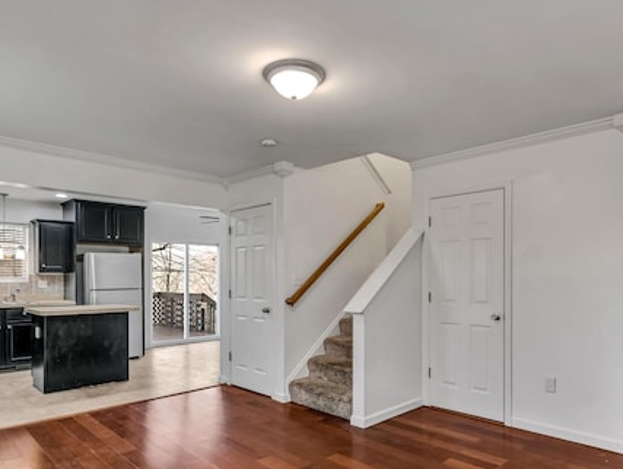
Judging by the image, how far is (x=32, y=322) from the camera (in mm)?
5136

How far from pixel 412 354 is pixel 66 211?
5.62 meters

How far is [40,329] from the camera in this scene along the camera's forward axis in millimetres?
4893

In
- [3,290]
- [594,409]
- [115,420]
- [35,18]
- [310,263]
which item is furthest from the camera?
[3,290]

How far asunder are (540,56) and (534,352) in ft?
7.50

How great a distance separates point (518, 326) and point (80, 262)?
6.06 meters

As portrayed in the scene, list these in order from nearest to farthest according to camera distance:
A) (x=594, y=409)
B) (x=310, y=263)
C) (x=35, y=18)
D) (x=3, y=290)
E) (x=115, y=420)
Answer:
(x=35, y=18) < (x=594, y=409) < (x=115, y=420) < (x=310, y=263) < (x=3, y=290)

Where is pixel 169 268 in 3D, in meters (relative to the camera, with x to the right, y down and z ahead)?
(-2.81, 0.70, 8.88)

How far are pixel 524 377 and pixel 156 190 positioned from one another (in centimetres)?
394

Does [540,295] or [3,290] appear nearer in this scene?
[540,295]

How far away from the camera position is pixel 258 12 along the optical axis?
6.82 ft

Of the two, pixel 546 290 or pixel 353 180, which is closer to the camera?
pixel 546 290

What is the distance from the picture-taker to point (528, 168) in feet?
12.4

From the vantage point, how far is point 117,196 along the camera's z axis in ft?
14.8

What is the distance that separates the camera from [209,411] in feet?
13.4

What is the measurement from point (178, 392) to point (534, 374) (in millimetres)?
3577

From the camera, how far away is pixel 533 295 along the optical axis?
3645 mm

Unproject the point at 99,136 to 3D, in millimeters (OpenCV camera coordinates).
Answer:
(-1752, -792, 3813)

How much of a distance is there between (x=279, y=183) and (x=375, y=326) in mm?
1811

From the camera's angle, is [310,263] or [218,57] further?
[310,263]

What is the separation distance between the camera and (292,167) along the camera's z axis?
4.64 m

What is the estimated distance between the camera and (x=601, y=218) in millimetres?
3349

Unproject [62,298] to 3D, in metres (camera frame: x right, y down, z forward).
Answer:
(-3.92, 1.03, 6.98)
